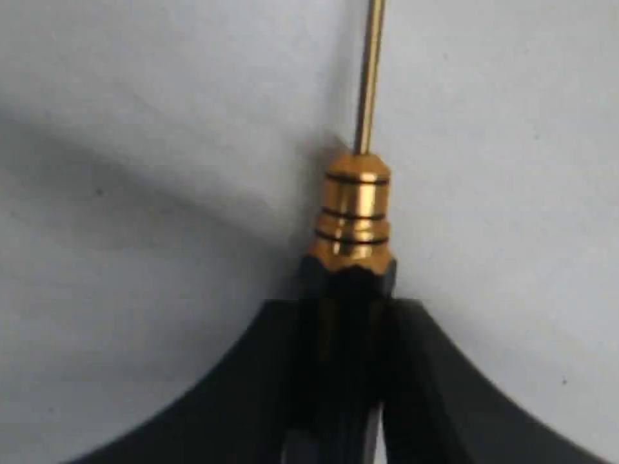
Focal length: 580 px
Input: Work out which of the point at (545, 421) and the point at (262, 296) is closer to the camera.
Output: The point at (262, 296).
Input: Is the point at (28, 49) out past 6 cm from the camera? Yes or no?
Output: Yes.
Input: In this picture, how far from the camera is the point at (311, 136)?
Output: Approx. 10.9 cm.
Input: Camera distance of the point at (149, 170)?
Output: Approx. 10.2 cm.
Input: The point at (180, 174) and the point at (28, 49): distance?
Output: Approx. 3.0 cm.
